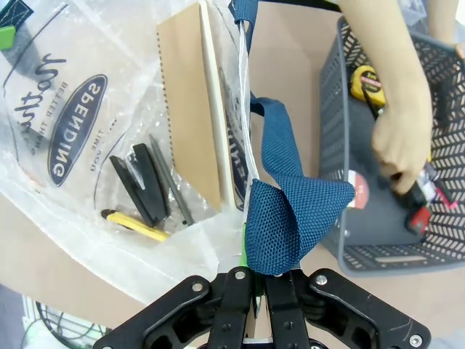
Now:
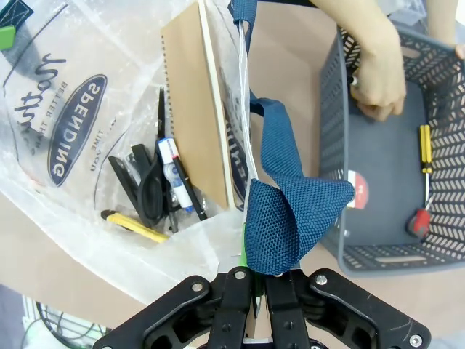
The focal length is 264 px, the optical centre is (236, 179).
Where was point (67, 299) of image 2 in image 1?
[67, 299]
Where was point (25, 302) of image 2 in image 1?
[25, 302]
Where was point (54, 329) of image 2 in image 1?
[54, 328]
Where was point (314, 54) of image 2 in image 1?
[315, 54]
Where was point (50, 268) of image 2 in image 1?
[50, 268]
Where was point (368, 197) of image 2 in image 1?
[368, 197]
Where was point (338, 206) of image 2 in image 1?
[338, 206]
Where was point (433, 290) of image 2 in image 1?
[433, 290]
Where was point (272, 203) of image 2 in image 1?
[272, 203]
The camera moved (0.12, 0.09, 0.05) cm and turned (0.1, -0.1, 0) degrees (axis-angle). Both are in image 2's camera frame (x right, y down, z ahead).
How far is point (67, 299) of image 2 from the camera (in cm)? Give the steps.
Match in image 1: (67, 299)
Lens distortion: too large to triangulate
Depth by eye ≈ 35.6 cm
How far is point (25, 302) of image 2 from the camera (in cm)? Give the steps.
Match in image 1: (25, 302)
Lens distortion: too large to triangulate
Depth by eye ≈ 92.9 cm
